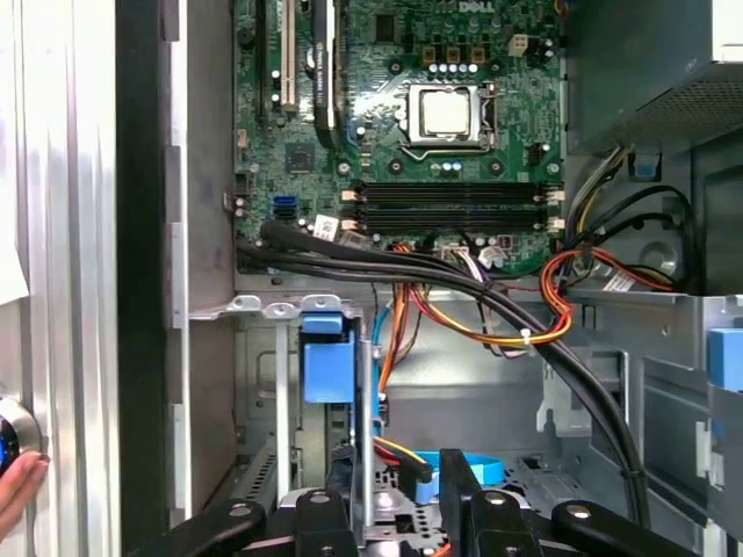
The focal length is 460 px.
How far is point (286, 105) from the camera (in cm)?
33.2
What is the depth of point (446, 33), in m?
0.34
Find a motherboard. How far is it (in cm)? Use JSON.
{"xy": [398, 121], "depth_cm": 34.4}
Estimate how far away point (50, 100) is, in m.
0.36
